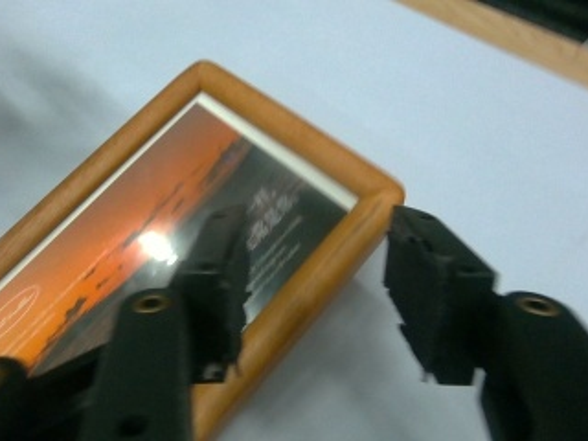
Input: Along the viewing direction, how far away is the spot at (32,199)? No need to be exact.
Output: 21 centimeters
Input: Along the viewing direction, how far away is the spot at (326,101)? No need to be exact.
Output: 27 centimeters
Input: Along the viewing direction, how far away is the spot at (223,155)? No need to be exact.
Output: 17 centimeters
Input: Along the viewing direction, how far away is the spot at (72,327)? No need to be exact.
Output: 15 centimeters
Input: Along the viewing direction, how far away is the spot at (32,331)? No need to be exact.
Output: 15 centimeters
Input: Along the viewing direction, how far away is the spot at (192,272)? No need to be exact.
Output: 7 centimeters
